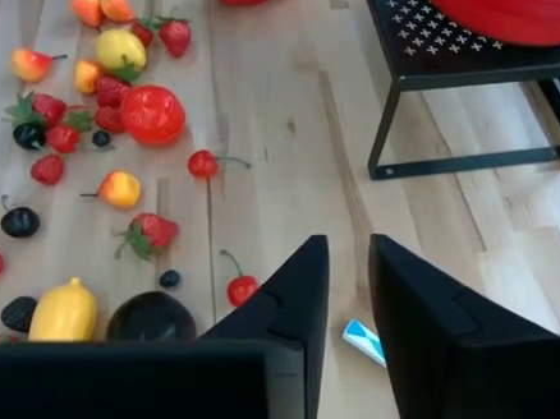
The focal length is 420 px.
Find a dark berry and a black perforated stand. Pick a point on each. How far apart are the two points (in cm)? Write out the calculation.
Dark berry: at (18, 311), depth ≈ 29.3 cm
Black perforated stand: at (441, 56), depth ≈ 27.3 cm
Difference across the image ≈ 34.1 cm
Depth difference = 29.3 − 27.3 = 2.0 cm
Straight-line distance = √(difference across the image² + depth difference²) = √(34.1² + 2.0²) = 34.2 cm
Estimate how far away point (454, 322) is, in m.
0.062
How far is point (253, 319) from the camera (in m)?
0.063
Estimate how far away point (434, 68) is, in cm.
26.7
